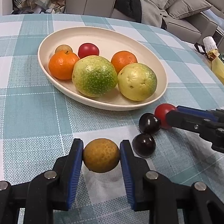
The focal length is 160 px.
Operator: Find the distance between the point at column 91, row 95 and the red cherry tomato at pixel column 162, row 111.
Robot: Somewhere around 0.098m.
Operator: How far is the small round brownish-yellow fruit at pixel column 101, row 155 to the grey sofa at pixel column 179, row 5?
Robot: Just about 1.740m.
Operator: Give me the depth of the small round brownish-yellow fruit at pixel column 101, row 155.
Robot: Its depth is about 0.104m.
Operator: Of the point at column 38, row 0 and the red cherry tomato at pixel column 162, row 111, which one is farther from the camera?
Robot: The point at column 38, row 0 is the more distant one.
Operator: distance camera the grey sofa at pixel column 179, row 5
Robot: About 1.271m.
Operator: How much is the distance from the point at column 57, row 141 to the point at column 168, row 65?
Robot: roughly 0.306m
